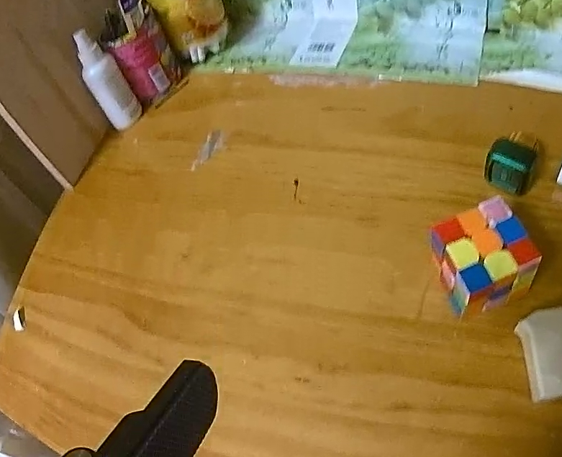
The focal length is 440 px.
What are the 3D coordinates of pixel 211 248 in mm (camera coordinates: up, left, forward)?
(-17, 60, 378)

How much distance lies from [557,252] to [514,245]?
7.6cm

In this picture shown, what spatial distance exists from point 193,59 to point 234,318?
0.343 meters

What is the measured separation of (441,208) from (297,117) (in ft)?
0.578

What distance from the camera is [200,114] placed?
47.9 cm

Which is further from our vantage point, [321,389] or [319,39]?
[319,39]

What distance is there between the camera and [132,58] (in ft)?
1.514

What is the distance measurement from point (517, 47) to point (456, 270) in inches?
12.59

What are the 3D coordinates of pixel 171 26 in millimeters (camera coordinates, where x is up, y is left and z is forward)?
(234, 141, 477)

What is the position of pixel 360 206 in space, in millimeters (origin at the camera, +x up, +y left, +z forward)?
(18, -65, 358)

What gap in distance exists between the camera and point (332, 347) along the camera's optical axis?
304mm

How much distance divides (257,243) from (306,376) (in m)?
0.119

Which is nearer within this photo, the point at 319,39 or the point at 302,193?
the point at 302,193

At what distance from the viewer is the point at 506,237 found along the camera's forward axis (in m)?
0.251

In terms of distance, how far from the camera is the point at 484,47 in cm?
42.3

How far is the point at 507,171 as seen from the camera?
1.004 ft

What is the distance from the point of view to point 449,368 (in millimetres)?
271

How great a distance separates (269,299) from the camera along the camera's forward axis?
0.338 meters

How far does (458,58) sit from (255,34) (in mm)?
261

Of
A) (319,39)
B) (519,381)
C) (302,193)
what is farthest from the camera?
(319,39)

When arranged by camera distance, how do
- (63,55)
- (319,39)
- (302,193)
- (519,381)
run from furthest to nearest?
(319,39) > (63,55) > (302,193) > (519,381)

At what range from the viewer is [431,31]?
45.6 cm

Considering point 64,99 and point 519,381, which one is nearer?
point 519,381
